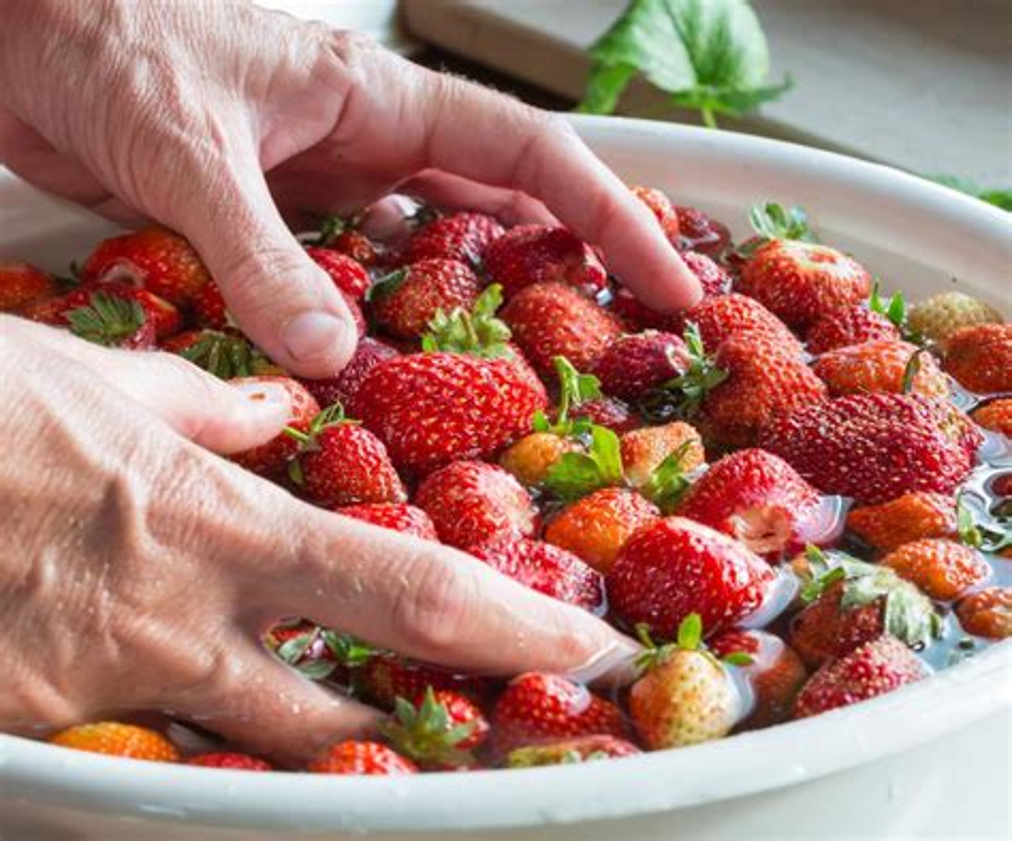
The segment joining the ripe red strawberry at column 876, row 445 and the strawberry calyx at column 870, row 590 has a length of 2.2 inches.
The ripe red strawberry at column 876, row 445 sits 22.1 inches from the camera.
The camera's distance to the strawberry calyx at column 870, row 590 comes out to 20.3 inches.
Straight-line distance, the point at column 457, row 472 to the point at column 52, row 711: 4.0 inches.
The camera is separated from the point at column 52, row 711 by 19.4 inches.
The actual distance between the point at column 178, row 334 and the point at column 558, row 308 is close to 3.5 inches.
